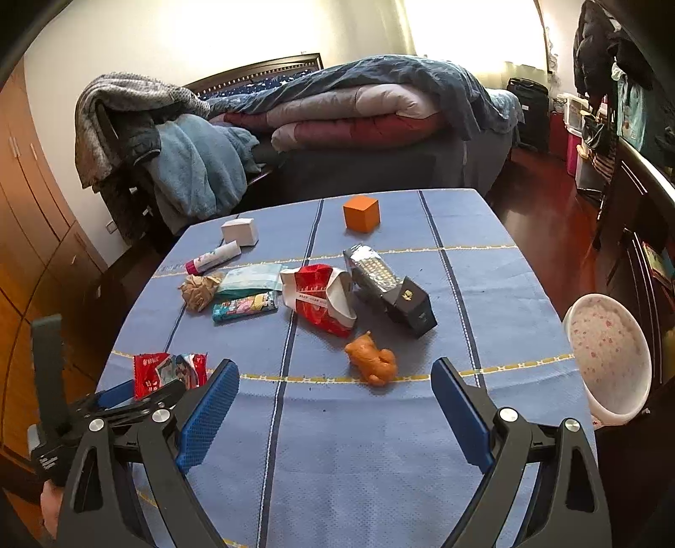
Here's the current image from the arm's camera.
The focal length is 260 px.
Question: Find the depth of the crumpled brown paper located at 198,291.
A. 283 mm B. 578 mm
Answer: A.

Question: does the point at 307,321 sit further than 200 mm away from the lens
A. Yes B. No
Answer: A.

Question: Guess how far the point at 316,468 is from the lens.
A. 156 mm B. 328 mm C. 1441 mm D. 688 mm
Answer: A.

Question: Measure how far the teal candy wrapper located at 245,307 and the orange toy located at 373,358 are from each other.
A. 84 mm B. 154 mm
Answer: B.

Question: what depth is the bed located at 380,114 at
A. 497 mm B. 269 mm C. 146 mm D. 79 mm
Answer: A.

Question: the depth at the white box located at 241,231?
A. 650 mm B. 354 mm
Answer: B.

